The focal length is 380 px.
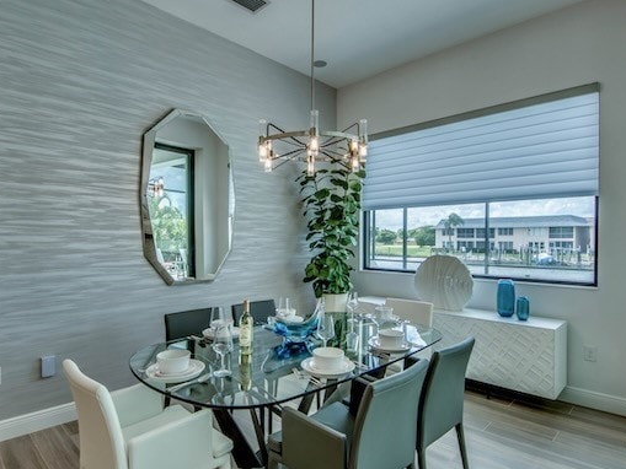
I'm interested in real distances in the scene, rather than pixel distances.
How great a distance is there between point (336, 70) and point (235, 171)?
1.75m

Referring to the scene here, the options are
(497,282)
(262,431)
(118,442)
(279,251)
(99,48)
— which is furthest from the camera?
(279,251)

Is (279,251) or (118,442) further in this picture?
(279,251)

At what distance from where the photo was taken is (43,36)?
8.83ft

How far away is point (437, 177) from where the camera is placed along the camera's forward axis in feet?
13.5

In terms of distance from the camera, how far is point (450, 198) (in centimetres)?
400

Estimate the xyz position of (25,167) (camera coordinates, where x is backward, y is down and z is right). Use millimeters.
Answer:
(-2618, -462, -1995)

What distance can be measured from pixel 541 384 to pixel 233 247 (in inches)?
115

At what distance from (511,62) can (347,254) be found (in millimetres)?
2505

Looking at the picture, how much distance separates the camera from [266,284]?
4154 millimetres

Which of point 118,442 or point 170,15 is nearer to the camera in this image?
point 118,442

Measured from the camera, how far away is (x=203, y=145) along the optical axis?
362 cm

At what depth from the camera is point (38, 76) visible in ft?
8.76

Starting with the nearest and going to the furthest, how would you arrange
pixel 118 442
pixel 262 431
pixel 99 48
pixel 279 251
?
1. pixel 118 442
2. pixel 262 431
3. pixel 99 48
4. pixel 279 251

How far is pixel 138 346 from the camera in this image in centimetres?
315

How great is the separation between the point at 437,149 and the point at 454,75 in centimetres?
74

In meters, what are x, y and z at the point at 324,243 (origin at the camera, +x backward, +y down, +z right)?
(-4.44, 0.11, 0.13)

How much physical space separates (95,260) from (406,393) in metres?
2.51

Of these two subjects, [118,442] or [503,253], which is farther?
[503,253]

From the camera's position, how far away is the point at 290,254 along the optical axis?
4.43 metres

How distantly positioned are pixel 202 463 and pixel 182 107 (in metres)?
2.93

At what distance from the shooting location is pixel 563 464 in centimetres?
235

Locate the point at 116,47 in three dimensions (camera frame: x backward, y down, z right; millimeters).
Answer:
(-3047, -1494, -1572)
